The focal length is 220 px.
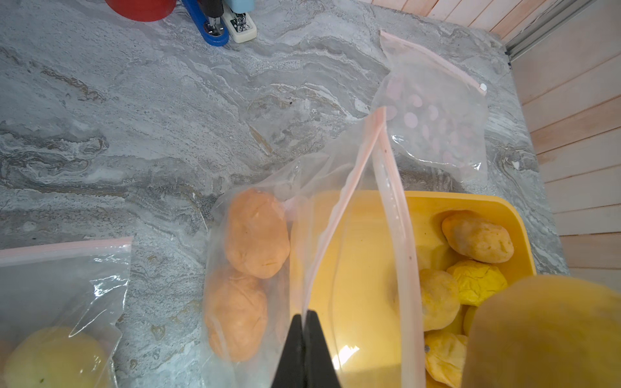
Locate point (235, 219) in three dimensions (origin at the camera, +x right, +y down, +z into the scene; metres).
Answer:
(-0.070, 0.020, 0.221)

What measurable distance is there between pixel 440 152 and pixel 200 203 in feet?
1.253

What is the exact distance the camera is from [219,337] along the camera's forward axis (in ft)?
0.698

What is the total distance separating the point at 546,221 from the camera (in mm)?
433

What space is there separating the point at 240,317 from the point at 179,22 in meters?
0.373

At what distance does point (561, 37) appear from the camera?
0.464 metres

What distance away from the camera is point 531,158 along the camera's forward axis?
0.459m

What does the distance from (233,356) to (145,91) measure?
310 millimetres

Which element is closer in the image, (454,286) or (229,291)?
(229,291)

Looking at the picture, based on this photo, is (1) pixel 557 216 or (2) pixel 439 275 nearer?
(2) pixel 439 275

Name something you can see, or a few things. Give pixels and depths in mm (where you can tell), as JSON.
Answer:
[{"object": "zipper bag", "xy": [302, 188]}, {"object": "yellow tray", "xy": [471, 198], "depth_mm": 299}]

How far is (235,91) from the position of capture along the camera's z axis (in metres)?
0.309

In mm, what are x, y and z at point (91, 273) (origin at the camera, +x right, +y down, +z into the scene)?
(-224, 73, 227)

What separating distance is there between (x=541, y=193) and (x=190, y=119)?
660 millimetres

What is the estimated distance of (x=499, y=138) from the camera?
445mm

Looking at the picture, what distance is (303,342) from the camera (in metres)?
0.076

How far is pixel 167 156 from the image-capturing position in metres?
0.270

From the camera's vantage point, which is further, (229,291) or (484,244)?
(484,244)
